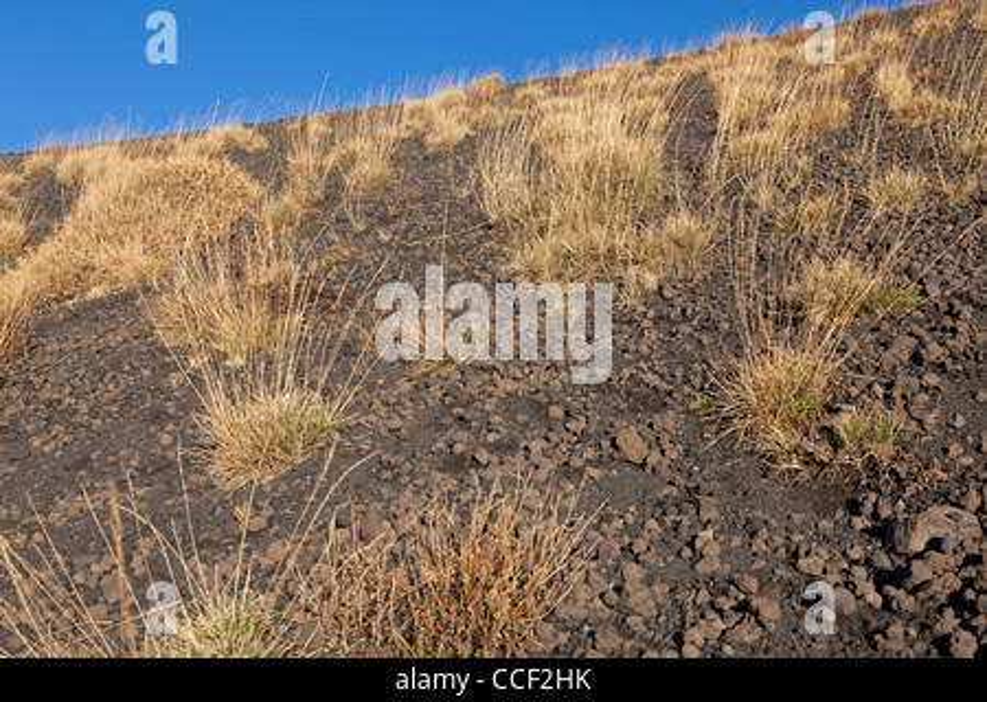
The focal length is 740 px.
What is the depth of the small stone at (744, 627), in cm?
245.7
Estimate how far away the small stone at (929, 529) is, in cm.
276.2
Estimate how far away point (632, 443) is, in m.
3.523
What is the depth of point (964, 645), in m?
2.232
